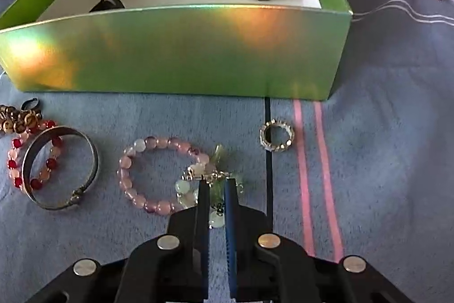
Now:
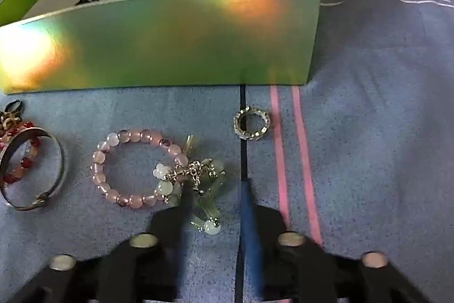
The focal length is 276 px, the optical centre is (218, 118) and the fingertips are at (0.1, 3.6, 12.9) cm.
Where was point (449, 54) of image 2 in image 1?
out of view
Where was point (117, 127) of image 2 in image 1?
[143, 132]
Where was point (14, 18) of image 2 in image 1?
[32, 14]
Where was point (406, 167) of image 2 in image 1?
[417, 182]
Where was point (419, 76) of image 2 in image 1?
[430, 96]
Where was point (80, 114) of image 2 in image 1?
[103, 117]
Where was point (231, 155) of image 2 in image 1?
[258, 165]
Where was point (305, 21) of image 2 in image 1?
[333, 40]
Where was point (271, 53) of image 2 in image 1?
[296, 69]
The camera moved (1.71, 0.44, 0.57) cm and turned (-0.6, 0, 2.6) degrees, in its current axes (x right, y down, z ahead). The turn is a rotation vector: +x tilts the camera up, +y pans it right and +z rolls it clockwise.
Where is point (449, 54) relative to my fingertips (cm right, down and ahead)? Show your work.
Same point in image 1: out of view, so can't triangulate
Estimated depth ≈ 18.6 cm
Right of the camera ≈ 21.7 cm
Down from the camera ≈ -5.9 cm
From the fingertips = (right, down, depth) - fingertips = (21.7, -5.9, 18.6) - (0.1, 3.6, 12.9) = (21.6, -9.5, 5.7) cm
Would the fingertips close on that exact spot? no
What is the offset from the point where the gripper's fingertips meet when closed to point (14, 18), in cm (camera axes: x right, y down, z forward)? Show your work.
Same point in image 1: (32, 14)
Lens distortion: too large to triangulate
Estimated depth ≈ 21.2 cm
Right of the camera ≈ -20.9 cm
Down from the camera ≈ -10.3 cm
From the fingertips = (right, down, depth) - fingertips = (-20.9, -10.3, 21.2) - (0.1, 3.6, 12.9) = (-21.0, -13.9, 8.3) cm
Would the fingertips close on that exact spot? no
